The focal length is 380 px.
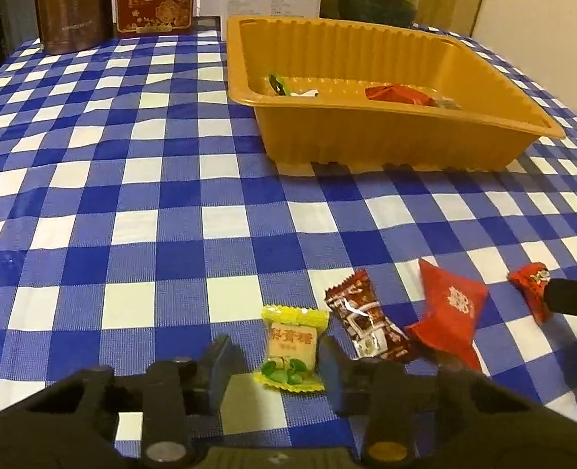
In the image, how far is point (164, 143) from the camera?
275mm

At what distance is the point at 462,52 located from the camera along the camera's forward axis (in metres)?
0.36

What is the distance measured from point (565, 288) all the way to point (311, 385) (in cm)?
14.1

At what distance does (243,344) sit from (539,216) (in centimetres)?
26.0

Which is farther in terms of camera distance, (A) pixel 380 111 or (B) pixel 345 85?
(B) pixel 345 85

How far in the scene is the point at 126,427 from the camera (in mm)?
133

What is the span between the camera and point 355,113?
228mm

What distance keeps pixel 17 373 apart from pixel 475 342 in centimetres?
23.6

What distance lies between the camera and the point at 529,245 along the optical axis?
0.788 ft

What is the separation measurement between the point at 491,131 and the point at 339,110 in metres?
0.12

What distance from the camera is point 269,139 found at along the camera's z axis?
0.25 m

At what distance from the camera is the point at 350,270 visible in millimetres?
212

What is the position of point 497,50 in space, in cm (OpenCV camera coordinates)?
(42.1, -37.3, 61.2)

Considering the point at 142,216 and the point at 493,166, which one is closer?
the point at 142,216

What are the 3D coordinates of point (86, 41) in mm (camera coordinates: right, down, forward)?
(-269, -265, 410)

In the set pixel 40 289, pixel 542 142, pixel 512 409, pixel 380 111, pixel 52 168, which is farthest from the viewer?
pixel 542 142

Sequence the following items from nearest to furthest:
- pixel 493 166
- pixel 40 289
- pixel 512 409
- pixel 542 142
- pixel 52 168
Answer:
pixel 512 409, pixel 40 289, pixel 52 168, pixel 493 166, pixel 542 142

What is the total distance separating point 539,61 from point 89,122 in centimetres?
70.0

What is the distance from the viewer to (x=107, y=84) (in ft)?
1.13

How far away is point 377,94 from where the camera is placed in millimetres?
330

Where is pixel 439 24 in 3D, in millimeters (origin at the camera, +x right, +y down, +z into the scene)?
(308, -428, 641)

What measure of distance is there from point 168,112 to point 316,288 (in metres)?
0.21

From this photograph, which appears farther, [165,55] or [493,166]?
[165,55]
